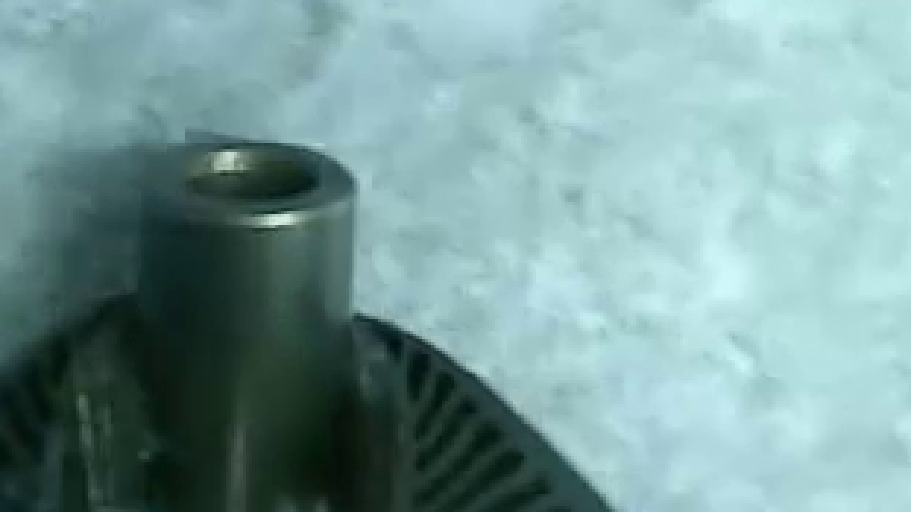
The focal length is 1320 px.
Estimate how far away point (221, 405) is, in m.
0.11
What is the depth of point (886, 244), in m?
0.14
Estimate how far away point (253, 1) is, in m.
0.12
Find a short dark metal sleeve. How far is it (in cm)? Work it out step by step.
Location: (250, 226)
Opposite edges: (138, 365), (349, 369)
Span in pixels = sqrt((349 - 138)^2 + (369 - 365)^2) = 211 px
Actual span: about 1.8 cm
Distance from the camera = focal length * actual span / span in pixels = 1320 * 1.8 / 211 = 11.3 cm
